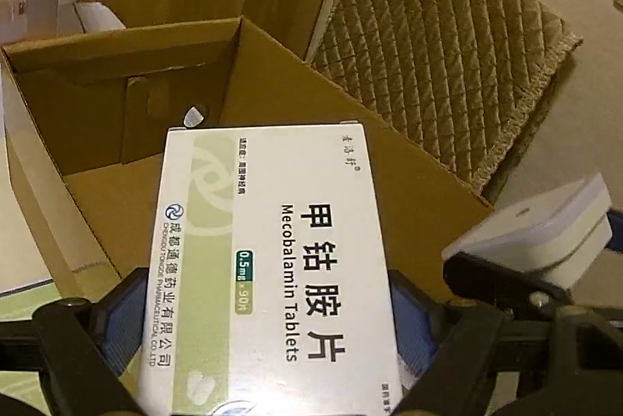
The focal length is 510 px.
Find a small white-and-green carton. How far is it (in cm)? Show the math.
Position in the image: (269, 304)
Endpoints: (149, 275), (387, 278)
Apparent size = √((387 − 149)² + (278 − 275)²) = 238 px
Real size ≈ 6.6 cm
Depth = focal length × real size / apparent size = 510 × 6.6 / 238 = 14.1 cm
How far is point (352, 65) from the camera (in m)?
0.875
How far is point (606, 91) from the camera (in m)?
0.614
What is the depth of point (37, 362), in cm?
8.4
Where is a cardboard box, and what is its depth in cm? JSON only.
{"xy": [91, 107], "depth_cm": 38.4}
